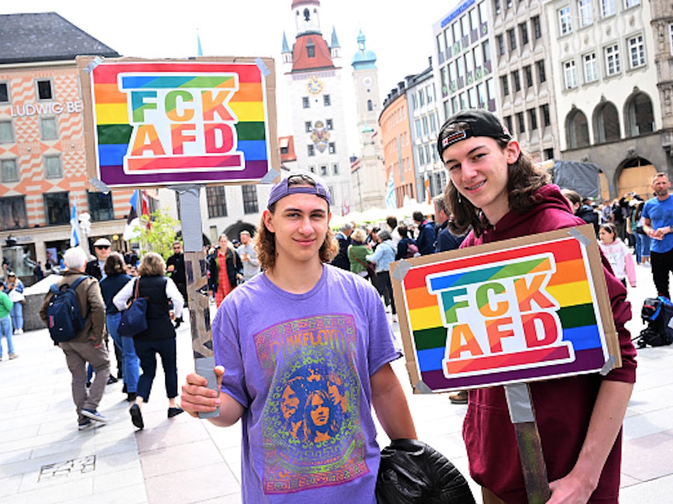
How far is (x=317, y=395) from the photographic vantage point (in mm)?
2328

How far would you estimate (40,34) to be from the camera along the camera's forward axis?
55.1 meters

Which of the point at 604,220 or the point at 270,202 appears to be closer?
the point at 270,202

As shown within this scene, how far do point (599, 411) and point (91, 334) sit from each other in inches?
272

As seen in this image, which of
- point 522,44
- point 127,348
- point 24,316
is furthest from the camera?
point 522,44

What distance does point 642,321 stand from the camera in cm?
938

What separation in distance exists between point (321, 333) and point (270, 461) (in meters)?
0.46

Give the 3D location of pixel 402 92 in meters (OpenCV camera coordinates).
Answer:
(7.24, -17.53, 76.38)

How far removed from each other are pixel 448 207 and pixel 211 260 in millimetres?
14071

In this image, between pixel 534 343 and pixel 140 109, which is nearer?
pixel 534 343

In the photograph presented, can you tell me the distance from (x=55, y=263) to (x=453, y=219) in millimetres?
53243

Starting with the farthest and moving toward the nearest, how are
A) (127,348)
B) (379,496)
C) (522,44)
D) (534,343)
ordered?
(522,44)
(127,348)
(379,496)
(534,343)

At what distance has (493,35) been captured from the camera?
4978 cm

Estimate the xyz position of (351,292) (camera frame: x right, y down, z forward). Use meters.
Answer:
(0.06, 0.15, 2.56)

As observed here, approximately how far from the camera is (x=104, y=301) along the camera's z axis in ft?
29.6

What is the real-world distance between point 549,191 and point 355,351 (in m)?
0.85

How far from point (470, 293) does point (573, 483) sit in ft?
1.96

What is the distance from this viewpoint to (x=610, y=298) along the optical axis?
6.53 feet

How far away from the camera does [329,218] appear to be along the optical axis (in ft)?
8.49

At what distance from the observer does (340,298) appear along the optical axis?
2.49 metres

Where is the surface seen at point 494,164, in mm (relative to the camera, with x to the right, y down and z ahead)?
(498, -276, 2184)

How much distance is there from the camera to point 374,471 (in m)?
2.38

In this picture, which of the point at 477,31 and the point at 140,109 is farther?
the point at 477,31
